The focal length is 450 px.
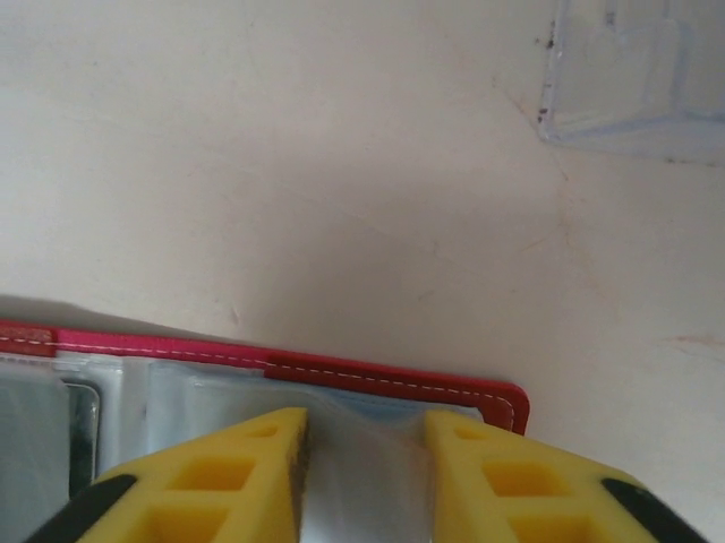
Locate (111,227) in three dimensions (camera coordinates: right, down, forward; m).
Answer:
(-0.052, -0.009, 0.092)

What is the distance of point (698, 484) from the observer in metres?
0.105

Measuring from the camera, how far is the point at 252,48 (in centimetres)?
8.7

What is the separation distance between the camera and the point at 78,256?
0.093 metres

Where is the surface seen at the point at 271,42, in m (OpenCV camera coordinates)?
(-0.018, -0.045, 0.087)

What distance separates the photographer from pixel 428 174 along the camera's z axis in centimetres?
9.2

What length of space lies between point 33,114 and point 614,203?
12.1cm

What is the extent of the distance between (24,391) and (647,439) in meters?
0.138

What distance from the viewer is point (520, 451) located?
0.072m

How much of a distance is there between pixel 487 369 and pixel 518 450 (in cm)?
2.8

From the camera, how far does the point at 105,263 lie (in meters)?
0.093

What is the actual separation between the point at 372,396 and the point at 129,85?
0.081 metres

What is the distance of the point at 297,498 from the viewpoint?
8.2cm

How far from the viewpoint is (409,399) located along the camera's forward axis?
0.098 meters

